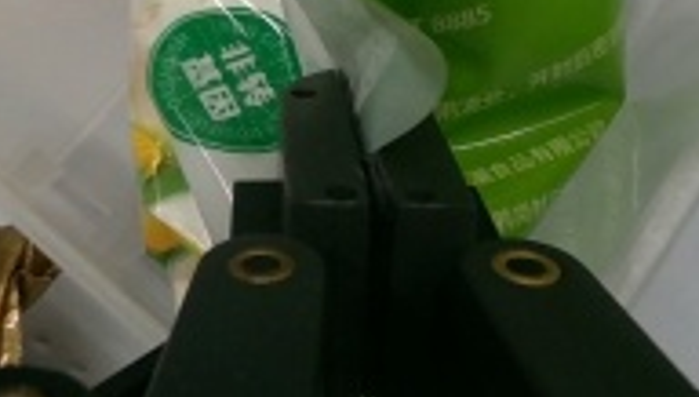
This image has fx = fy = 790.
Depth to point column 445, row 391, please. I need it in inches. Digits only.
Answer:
3.2
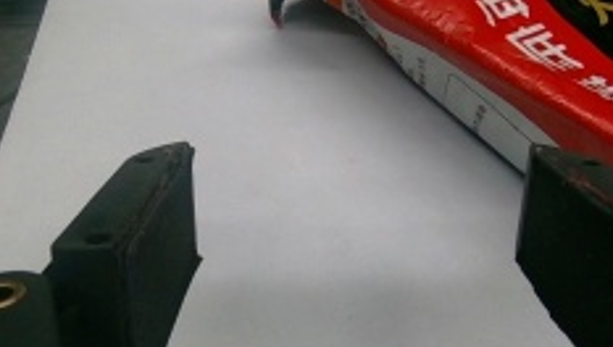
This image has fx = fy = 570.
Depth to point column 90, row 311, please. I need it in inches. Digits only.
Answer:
2.7
